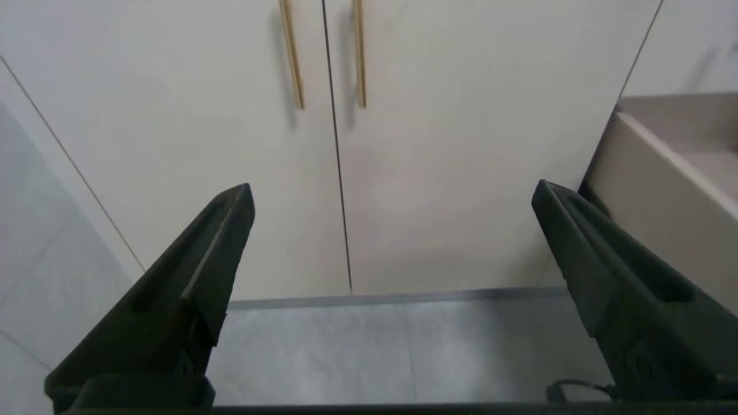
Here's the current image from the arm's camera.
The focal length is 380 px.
**Question:** Work out how far the cabinet doors at column 336, row 138 is from the camera's viewpoint.
[A] 27.6 cm [B] 53.2 cm
**Answer:** [B]

**Question:** Which object, pixel column 352, row 76 or pixel column 278, row 316, has more distance to the camera?
[A] pixel column 352, row 76 [B] pixel column 278, row 316
**Answer:** [B]

**Question:** So how far away from us is pixel column 504, row 280 in this picture?
[A] 78.1 cm [B] 132.0 cm
**Answer:** [A]

**Question:** the depth at pixel column 414, row 303?
[A] 89.1 cm [B] 46.1 cm [C] 23.9 cm [D] 12.3 cm
**Answer:** [A]

**Question:** Could you estimate how far pixel column 541, row 77 is from the camera?
[A] 27.1 cm [B] 48.6 cm [C] 156.3 cm [D] 87.2 cm
**Answer:** [B]

